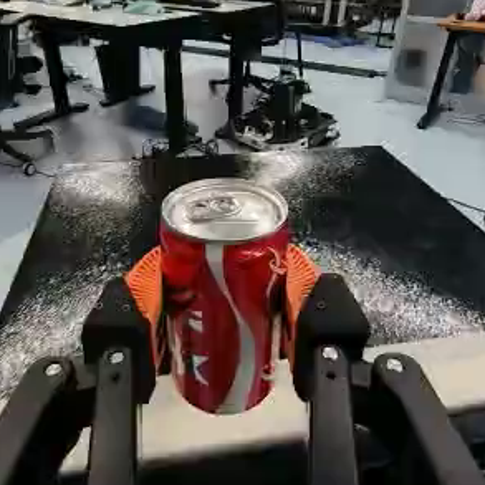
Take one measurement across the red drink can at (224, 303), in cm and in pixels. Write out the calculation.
Physical span ≈ 11.0 cm
Edge pixels: (224, 179), (224, 412)
Span in pixels = 412 − 179 = 233 px
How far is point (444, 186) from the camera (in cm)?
217.4
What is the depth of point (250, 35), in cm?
266.8
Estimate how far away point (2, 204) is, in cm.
189.7
